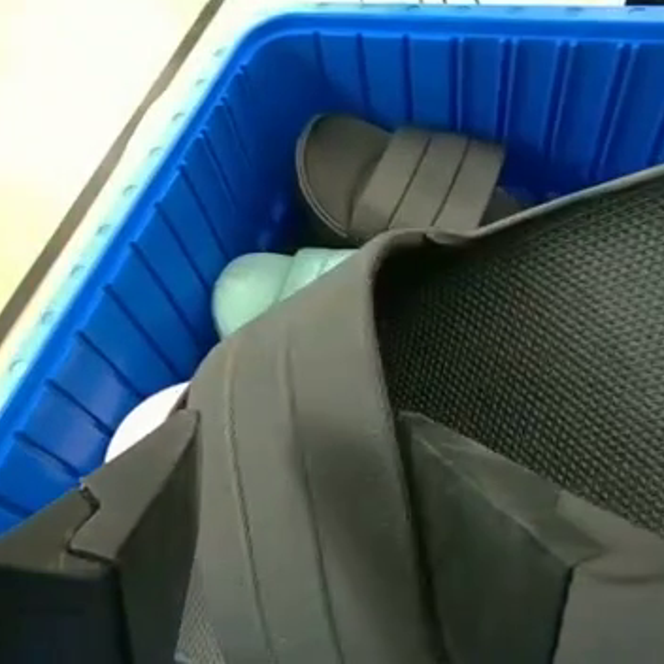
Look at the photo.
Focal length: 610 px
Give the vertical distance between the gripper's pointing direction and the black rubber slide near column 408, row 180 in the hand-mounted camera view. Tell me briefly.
Target offset 1.0cm up.
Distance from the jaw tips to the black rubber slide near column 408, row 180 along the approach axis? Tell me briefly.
Something like 32.3cm.
